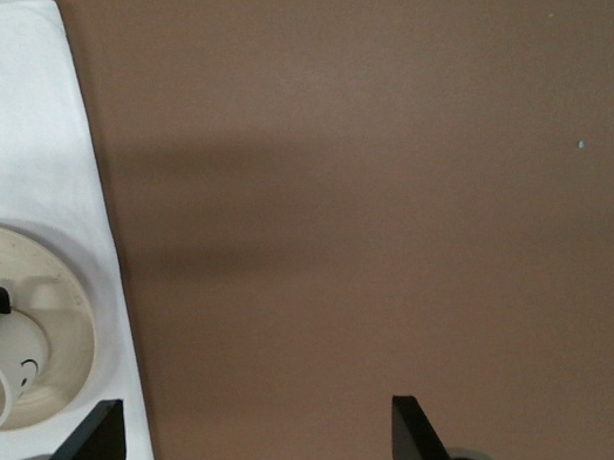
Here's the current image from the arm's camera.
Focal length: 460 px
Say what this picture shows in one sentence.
A brown surface fills most of the view, with a white cup in a pale round dish on a white cloth at the left and dark gripper fingers at the bottom edge.
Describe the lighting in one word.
Dim
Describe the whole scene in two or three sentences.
The camera looks down at a mostly bare brown surface with soft shadows across it. Along the left side lies a white cloth holding a pale round dish, and in the dish is a white cup with simple black face-like markings. Two dark gripper fingers poke into view at the bottom.
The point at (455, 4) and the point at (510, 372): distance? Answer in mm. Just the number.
396
